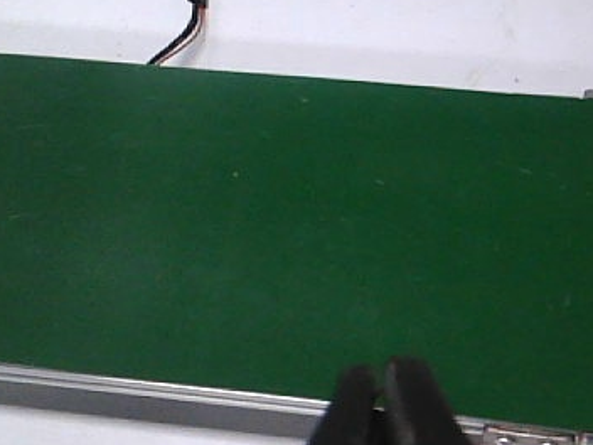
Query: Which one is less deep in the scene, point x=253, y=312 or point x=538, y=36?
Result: Point x=253, y=312.
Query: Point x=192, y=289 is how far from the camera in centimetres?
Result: Depth: 34.6 cm.
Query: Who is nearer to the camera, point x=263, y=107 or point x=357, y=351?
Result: point x=357, y=351
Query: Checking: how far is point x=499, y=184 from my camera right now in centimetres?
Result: The camera is 34.6 cm from point x=499, y=184.
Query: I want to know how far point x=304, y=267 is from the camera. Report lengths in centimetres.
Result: Maybe 34.3 cm.
